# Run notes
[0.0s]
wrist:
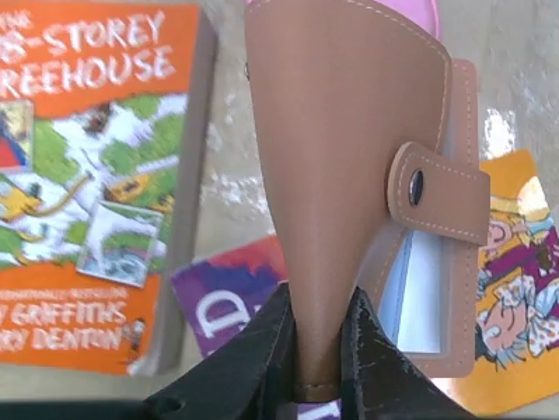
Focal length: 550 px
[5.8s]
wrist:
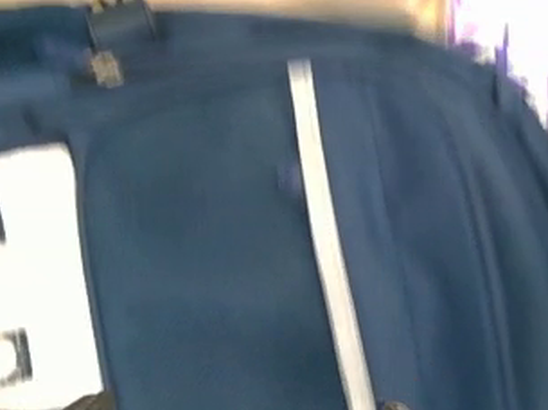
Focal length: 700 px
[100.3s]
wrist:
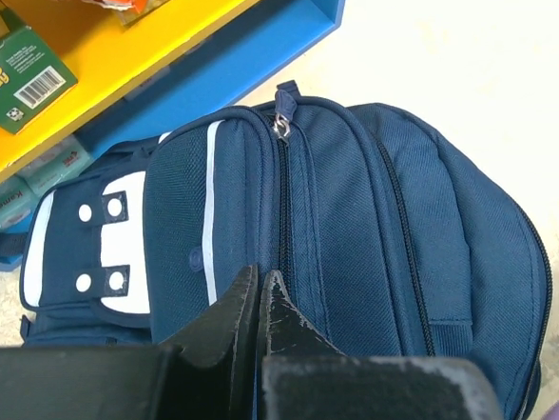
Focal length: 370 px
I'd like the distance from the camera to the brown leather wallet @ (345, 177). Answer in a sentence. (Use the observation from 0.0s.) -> Measured from the camera, the brown leather wallet @ (345, 177) is 12.7 centimeters away.
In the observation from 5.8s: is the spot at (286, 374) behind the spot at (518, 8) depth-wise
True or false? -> False
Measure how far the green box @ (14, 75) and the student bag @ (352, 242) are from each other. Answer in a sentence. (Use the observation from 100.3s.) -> The actual distance between the green box @ (14, 75) and the student bag @ (352, 242) is close to 27.8 centimeters.
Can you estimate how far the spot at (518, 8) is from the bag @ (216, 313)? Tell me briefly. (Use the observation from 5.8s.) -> Straight-line distance, the bag @ (216, 313) to the spot at (518, 8): 23.6 centimeters.
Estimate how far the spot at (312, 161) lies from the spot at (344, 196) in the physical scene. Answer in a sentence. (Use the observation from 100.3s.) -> The distance separating the spot at (344, 196) and the spot at (312, 161) is roughly 2.2 centimeters.
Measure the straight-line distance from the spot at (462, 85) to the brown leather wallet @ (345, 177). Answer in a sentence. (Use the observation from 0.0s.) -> The straight-line distance between the spot at (462, 85) and the brown leather wallet @ (345, 177) is 6.4 centimeters.
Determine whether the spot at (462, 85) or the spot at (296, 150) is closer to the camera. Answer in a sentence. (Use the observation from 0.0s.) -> For the spot at (462, 85) versus the spot at (296, 150), closer to the camera is the spot at (296, 150).
